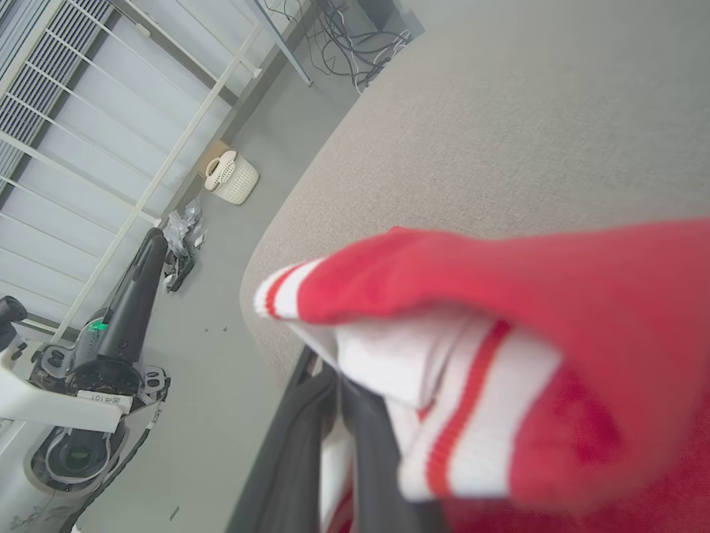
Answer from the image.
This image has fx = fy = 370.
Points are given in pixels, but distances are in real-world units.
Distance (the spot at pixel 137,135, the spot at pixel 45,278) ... 0.92 meters.
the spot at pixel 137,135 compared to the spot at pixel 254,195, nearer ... The spot at pixel 254,195.
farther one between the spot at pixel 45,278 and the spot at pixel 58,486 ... The spot at pixel 45,278.
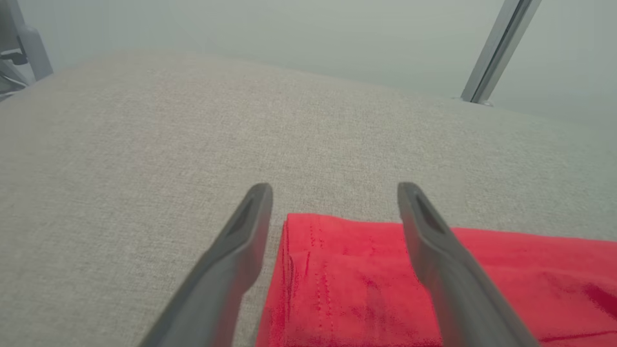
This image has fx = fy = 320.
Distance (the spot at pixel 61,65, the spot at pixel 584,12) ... 1.10 meters.
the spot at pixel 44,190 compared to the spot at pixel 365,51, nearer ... The spot at pixel 44,190.
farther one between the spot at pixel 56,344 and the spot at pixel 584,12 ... The spot at pixel 584,12.
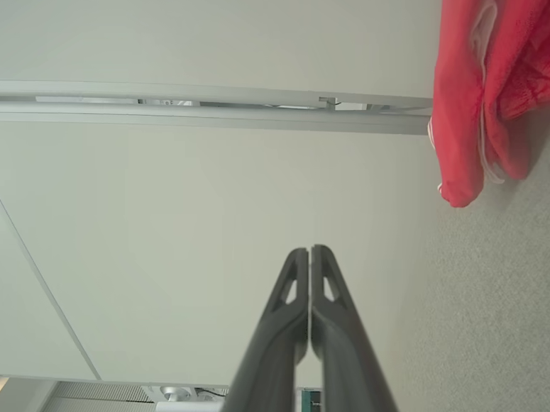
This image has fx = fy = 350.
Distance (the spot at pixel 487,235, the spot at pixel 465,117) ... 0.12 meters.
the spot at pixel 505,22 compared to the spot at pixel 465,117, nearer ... The spot at pixel 505,22.
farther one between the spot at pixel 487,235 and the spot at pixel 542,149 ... The spot at pixel 487,235.
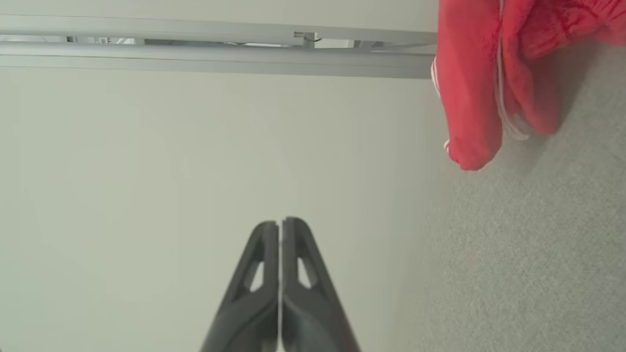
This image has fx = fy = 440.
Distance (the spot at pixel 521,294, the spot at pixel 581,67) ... 0.13 meters.
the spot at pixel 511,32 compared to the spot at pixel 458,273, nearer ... The spot at pixel 511,32.
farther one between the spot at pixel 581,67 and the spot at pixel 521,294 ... The spot at pixel 521,294.
